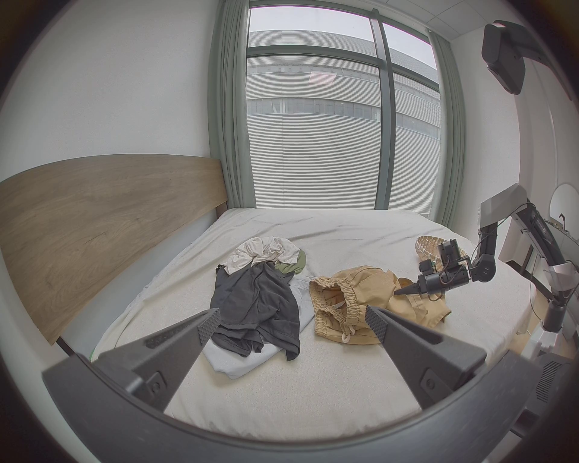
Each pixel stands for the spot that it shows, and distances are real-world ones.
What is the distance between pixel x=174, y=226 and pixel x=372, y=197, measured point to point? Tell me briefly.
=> Around 1.787 meters.
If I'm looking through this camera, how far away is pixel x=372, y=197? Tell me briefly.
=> Close to 1.588 meters.
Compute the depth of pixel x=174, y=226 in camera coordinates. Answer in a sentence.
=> That's 0.673 meters.
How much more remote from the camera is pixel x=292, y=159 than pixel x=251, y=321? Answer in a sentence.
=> The gap is 1.094 meters.
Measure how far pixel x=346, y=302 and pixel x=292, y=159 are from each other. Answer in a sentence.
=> That's roughly 1.392 meters.
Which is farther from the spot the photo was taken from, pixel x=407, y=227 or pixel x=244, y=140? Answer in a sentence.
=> I think pixel x=244, y=140.
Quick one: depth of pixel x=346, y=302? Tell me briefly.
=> Looks like 0.325 meters.
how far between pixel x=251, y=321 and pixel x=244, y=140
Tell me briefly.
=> Straight line: 1.336 meters.
